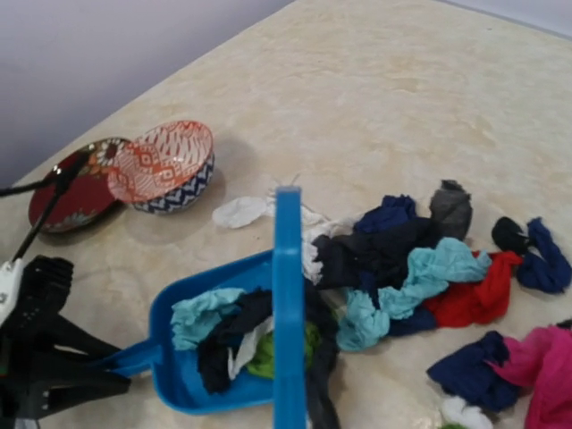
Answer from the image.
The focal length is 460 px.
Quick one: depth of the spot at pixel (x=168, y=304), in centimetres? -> It's 35.9cm away.
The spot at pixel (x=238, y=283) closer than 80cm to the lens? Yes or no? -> yes
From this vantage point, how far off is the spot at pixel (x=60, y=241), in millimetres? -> 497mm.
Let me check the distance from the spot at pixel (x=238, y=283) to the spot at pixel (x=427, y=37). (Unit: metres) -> 0.418m
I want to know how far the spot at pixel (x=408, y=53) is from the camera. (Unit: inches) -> It's about 21.6in away.
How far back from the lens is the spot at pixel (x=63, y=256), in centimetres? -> It's roughly 47.9cm from the lens.
